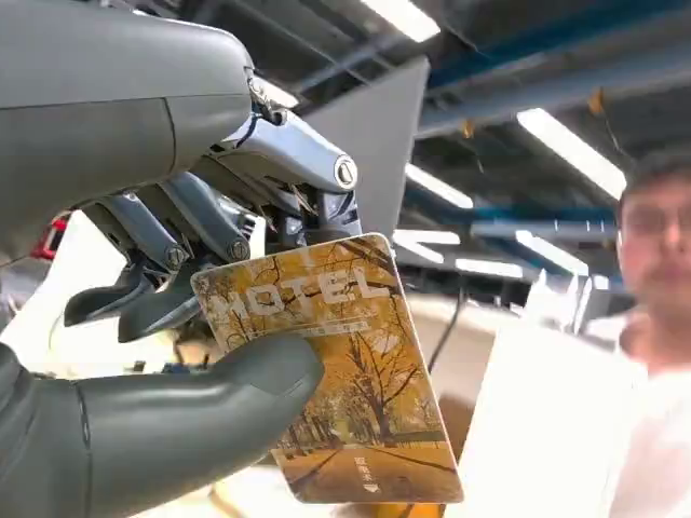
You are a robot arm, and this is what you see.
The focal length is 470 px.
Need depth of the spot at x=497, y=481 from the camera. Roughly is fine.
approximately 395 mm
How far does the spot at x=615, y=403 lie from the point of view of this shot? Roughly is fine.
approximately 454 mm
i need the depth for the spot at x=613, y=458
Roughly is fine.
approximately 449 mm
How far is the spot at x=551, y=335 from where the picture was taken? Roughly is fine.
approximately 429 mm
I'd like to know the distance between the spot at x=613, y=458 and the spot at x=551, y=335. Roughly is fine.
approximately 135 mm
